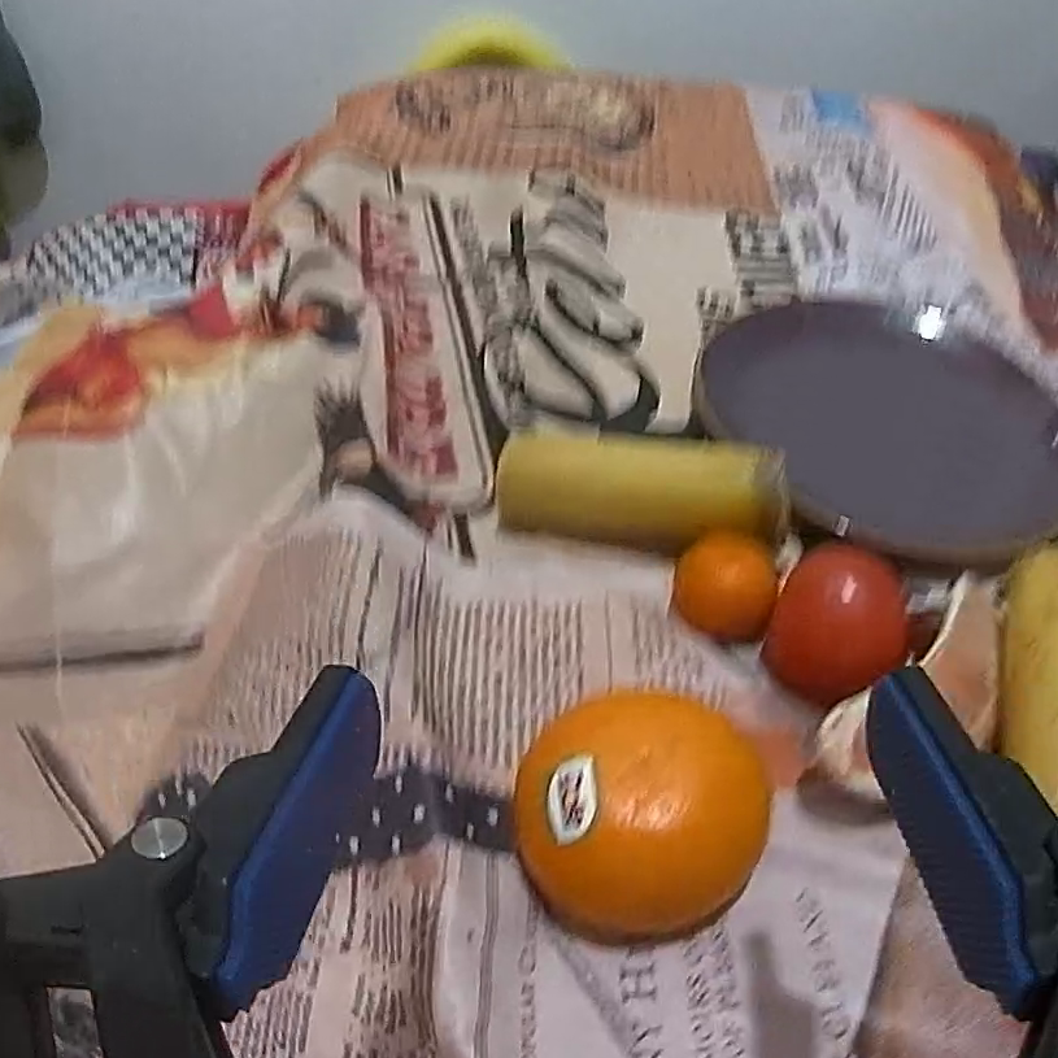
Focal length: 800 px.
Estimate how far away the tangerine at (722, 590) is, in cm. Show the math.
Actual size ≈ 3.8 cm
Edges: (710, 639), (738, 534)
Size in the image = √((738 − 710)² + (639 − 534)²) = 109 px
Depth = focal length × actual size ÷ size in the image = 800 × 3.8 ÷ 109 = 27.9 cm
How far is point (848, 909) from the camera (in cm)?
18.9
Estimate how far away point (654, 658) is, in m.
0.26
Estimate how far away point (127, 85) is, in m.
1.13
